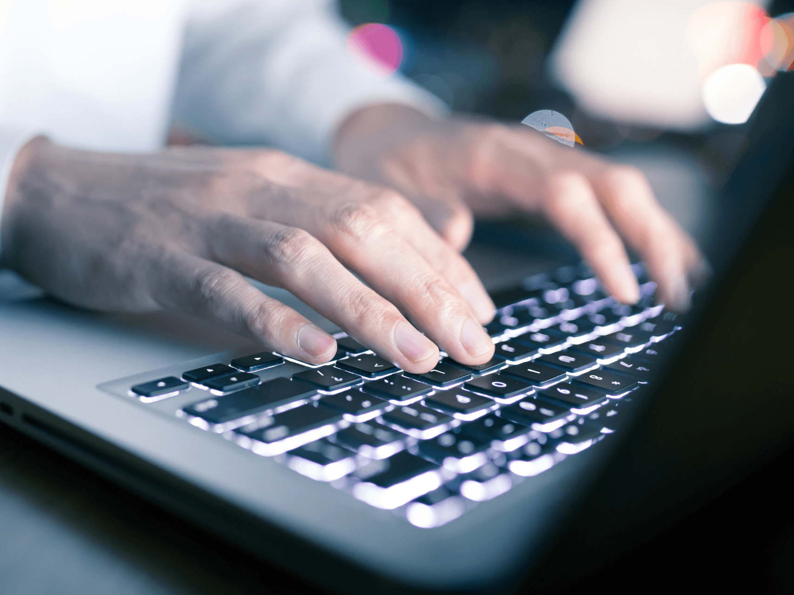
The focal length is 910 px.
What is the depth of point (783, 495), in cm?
23.7
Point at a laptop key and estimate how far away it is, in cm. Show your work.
Location: (247, 404)
Opposite edges: (180, 415), (316, 390)
Size in the image = √((316 - 180)² + (415 - 390)²) = 138 px
Actual size ≈ 4.3 cm
Depth = focal length · actual size / size in the image = 910 · 4.3 / 138 = 28.4 cm
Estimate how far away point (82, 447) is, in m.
0.270
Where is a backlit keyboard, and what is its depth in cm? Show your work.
Location: (445, 403)
Opposite edges: (131, 395), (658, 358)
Size in the image = √((658 - 131)² + (395 - 358)²) = 528 px
Actual size ≈ 16.8 cm
Depth = focal length · actual size / size in the image = 910 · 16.8 / 528 = 29.0 cm
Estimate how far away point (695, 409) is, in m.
0.210
